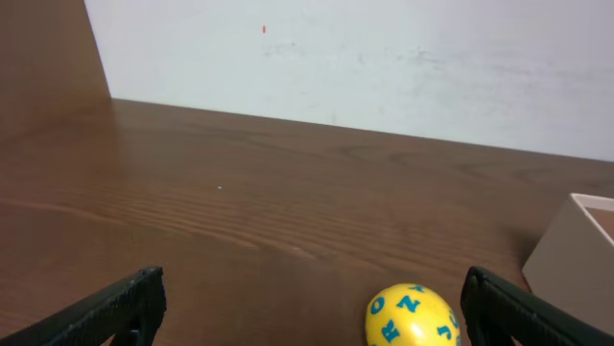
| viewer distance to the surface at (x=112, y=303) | 73mm. |
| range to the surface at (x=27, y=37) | 497mm. |
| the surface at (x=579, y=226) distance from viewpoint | 257mm. |
